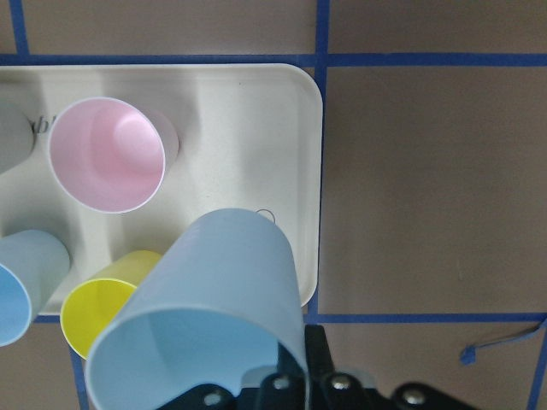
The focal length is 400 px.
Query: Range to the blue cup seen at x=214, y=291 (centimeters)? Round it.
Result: It's 12 cm away.
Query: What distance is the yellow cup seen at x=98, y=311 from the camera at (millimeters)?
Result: The depth is 335 mm.
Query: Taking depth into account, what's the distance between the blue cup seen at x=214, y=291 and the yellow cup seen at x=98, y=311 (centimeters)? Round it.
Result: 26 cm or so.
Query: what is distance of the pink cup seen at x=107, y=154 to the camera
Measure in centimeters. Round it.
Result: It's roughly 32 cm from the lens.
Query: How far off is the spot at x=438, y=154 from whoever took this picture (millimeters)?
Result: The spot at x=438, y=154 sits about 342 mm away.
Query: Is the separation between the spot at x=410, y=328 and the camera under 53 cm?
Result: yes
